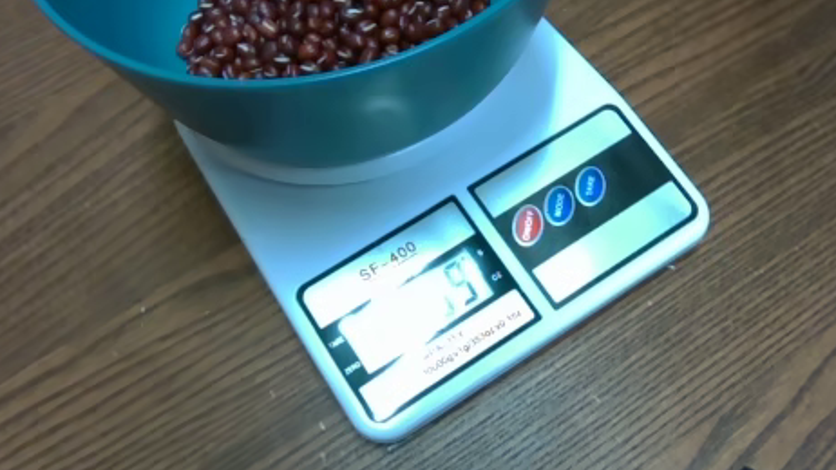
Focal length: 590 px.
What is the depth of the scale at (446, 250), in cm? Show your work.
Actual size ≈ 15.0 cm
Opposite edges: (274, 292), (612, 89)
Apparent size = √((612 − 274)² + (292 − 89)²) = 394 px
Depth = focal length × actual size ÷ apparent size = 590 × 15.0 ÷ 394 = 22.5 cm
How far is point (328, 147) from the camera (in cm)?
16.4
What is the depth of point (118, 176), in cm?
25.3
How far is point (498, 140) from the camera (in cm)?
22.3
